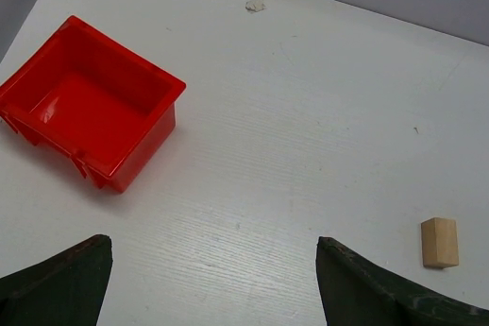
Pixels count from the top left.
Query: Turning the image 90 degrees clockwise, in which half would the red plastic bin at pixel <86, 97> land, top or bottom?
Result: Top
Query: Would it be a mistake to say the tan block at pixel <438, 231> is smaller than the red plastic bin at pixel <86, 97>?
Result: No
Query: If this photo were printed as a transparency, would the red plastic bin at pixel <86, 97> appear on the right or left when viewed face-down?
Result: Right
